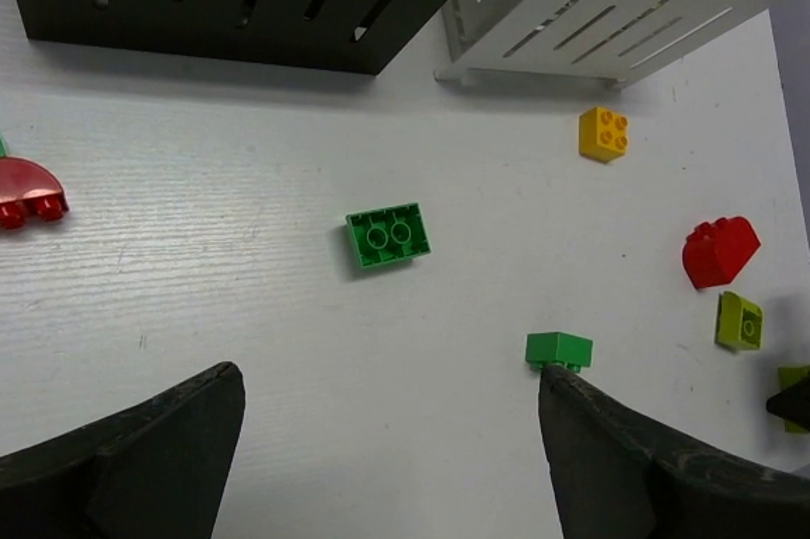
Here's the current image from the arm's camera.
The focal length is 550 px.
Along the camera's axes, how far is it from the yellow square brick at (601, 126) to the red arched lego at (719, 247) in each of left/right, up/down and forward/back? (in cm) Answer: right: 11.2, down: 8.8, forward: 3.7
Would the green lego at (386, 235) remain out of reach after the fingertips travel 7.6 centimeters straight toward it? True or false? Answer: True.
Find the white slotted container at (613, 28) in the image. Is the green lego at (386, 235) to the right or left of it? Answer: left
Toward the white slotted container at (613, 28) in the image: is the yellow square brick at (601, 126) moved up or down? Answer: up
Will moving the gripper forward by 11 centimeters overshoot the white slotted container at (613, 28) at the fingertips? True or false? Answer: False.
